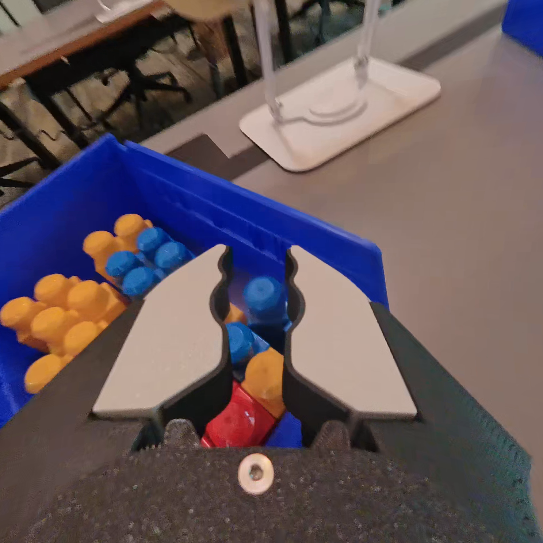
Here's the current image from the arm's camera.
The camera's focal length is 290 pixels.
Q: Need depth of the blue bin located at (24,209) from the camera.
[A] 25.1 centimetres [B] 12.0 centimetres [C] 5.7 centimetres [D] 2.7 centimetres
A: A
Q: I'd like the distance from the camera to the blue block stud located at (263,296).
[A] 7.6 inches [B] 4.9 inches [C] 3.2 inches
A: A
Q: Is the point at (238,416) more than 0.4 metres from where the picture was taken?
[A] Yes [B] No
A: B
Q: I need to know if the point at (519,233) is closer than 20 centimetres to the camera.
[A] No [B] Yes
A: A
